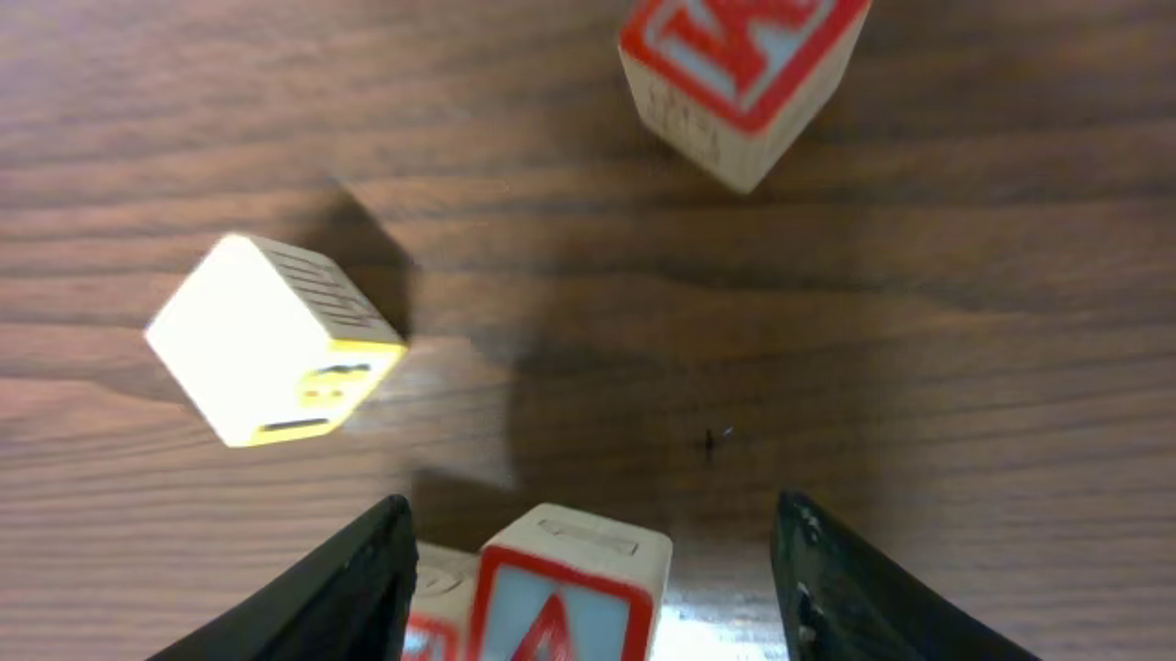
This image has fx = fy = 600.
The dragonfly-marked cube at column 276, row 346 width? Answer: About 1.5 inches.
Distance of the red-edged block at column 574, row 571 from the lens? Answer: About 3.7 inches.
